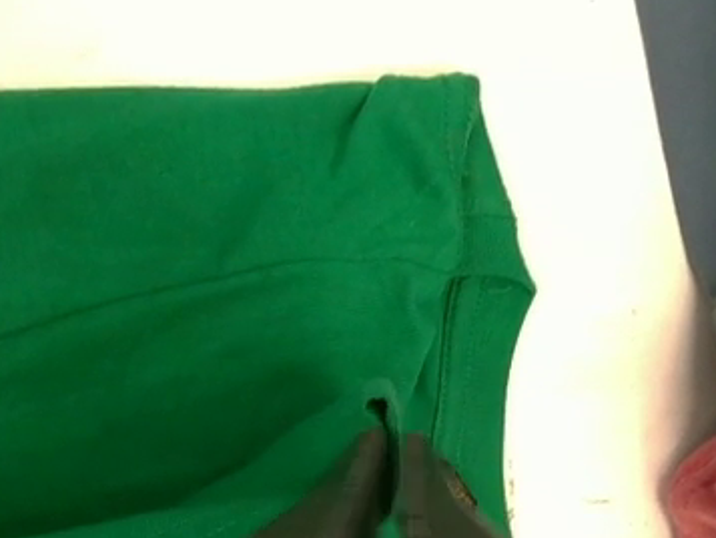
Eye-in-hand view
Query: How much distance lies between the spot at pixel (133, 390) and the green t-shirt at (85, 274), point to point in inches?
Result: ~1.3 inches
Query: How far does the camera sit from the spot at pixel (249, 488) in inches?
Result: ~8.5 inches
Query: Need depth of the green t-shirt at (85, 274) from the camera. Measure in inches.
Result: ~8.2 inches
